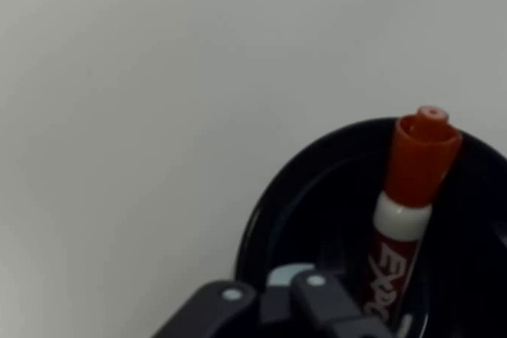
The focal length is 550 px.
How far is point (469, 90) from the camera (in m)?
0.29
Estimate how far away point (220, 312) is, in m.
0.11
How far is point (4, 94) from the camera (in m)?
0.23
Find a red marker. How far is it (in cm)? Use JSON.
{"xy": [428, 139], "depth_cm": 16.0}
